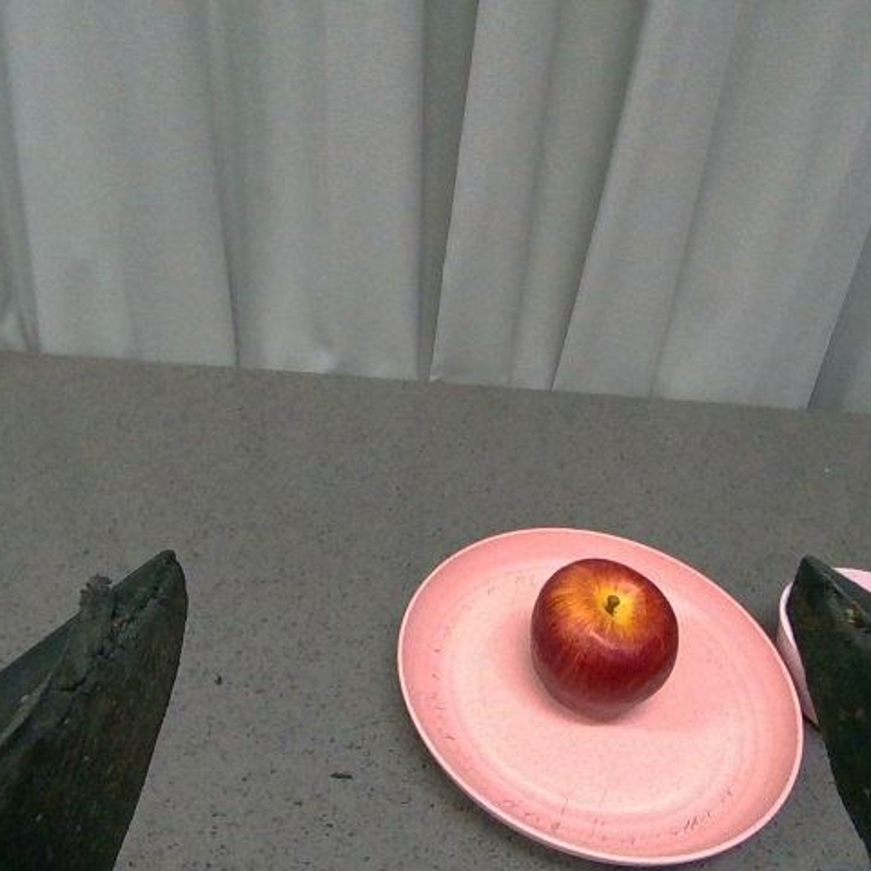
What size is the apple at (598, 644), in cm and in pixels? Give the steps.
True size ~ 8.3 cm
Edge pixels: (568, 706), (636, 569)
Size in pixels = sqrt((636 - 568)**2 + (706 - 569)**2) = 153 px
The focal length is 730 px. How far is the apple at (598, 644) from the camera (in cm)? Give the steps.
Distance = focal length * true size / size in pixels = 730 * 8.3 / 153 = 39.6 cm
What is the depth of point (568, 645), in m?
0.379
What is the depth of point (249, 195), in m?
0.656
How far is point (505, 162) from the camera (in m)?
0.616
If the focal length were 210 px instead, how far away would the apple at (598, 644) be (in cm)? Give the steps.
Distance = focal length * true size / size in pixels = 210 * 8.3 / 153 = 11.4 cm
